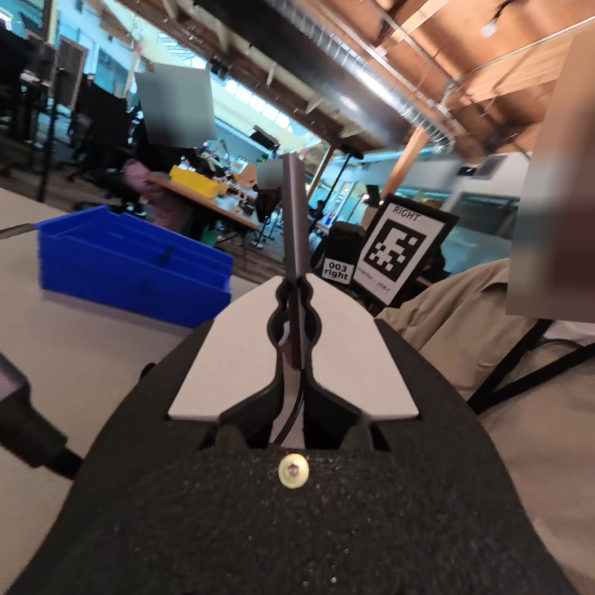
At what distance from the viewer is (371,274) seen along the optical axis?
2.632 ft

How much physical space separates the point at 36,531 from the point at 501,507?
0.30 m

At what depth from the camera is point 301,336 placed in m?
0.14

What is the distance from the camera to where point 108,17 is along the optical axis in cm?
472.8

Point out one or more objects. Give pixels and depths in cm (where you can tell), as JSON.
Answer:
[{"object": "blue bin", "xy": [129, 257]}, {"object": "thin black cable", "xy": [294, 409]}, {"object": "beige sleeve", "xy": [451, 322], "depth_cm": 44.7}, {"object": "thin dark grey slab", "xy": [293, 219], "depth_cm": 13.2}]

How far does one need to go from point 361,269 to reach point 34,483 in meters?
0.80

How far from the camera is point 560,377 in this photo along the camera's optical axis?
1.042 feet

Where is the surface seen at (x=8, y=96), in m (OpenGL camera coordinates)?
(-2.314, 1.610, -1.999)

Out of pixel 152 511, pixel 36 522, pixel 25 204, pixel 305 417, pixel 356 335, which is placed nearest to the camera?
pixel 152 511

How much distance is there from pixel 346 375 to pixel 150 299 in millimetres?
440

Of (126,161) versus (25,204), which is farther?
(126,161)

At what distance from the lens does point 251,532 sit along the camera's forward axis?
4.1cm

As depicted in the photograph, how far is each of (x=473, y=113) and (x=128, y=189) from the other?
189.51 inches

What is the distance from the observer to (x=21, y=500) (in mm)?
193

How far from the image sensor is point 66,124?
4272 mm

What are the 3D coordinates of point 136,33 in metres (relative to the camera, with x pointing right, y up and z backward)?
(-3.197, 5.256, -4.966)

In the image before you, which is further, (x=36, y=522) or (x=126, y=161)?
(x=126, y=161)

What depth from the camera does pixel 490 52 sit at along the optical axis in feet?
9.76
